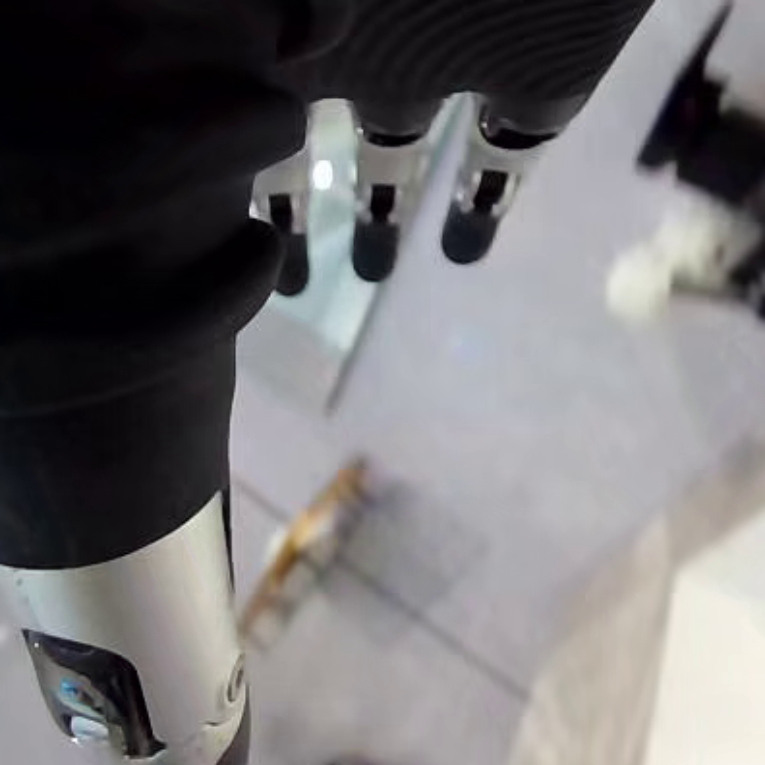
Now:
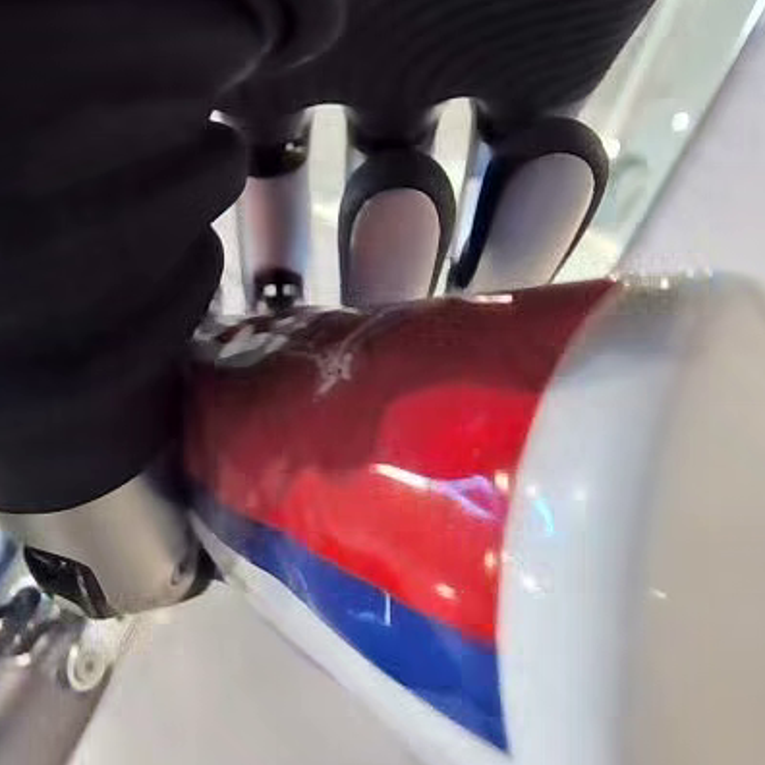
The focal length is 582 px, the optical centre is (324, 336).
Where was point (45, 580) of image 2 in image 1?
on the gripper
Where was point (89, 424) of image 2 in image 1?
on the gripper
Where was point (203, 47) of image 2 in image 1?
on the gripper
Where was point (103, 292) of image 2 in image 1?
on the gripper
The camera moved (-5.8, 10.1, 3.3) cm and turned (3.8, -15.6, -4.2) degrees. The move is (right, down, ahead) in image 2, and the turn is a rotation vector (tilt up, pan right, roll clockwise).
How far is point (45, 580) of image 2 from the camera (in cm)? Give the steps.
Match in image 1: it moves with the camera, so can't triangulate
Estimated depth ≈ 9.8 cm
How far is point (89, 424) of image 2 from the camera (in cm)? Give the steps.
Match in image 1: it moves with the camera, so can't triangulate
Estimated depth ≈ 7.8 cm
